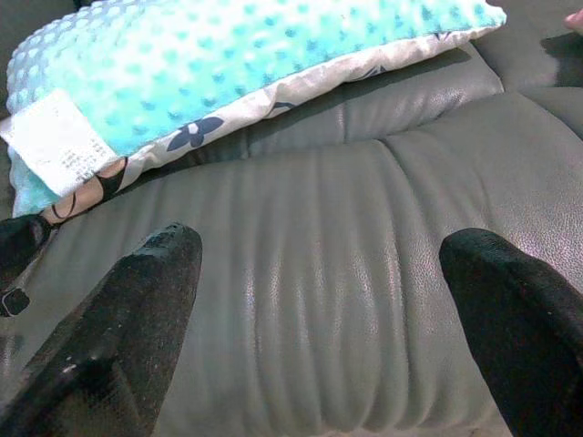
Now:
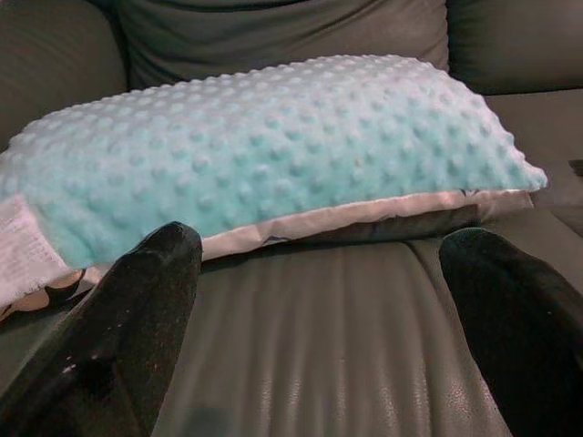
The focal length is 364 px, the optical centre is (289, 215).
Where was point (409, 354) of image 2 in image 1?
[380, 230]
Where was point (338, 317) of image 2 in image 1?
[313, 207]
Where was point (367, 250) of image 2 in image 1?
[340, 149]
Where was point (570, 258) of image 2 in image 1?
[536, 131]
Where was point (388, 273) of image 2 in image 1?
[360, 165]
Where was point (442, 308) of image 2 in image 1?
[411, 188]
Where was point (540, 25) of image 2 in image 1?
out of view
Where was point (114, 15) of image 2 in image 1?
out of view
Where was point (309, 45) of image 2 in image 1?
out of view
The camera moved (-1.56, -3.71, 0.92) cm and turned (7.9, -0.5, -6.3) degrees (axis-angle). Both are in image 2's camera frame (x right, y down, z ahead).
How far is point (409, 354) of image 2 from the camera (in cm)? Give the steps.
In image 1: (380, 230)
Lens distortion: small
Without the rotation = (380, 230) rotated by (-7.9, 0.5, 6.3) degrees = (380, 291)
Shift in y = 291 - 354 = -63 px
Pixels from centre = 291 - 215 = 76 px
Depth = (focal length * move down - pixels from centre * move ahead) / shift = (364 * (-3.71) - 76 * 0.92) / (-63) = (-1350.44 - 69.92) / (-63) = -1420.36 / (-63) = 22.5 cm
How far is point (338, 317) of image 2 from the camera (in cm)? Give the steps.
In image 1: (313, 207)
Lens distortion: small
Without the rotation = (313, 207) rotated by (-7.9, 0.5, 6.3) degrees = (314, 260)
Shift in y = 260 - 317 = -57 px
Pixels from centre = 260 - 215 = 45 px
Depth = (focal length * move down - pixels from centre * move ahead) / shift = (364 * (-3.71) - 45 * 0.92) / (-57) = (-1350.44 - 41.4) / (-57) = -1391.84 / (-57) = 24.4 cm
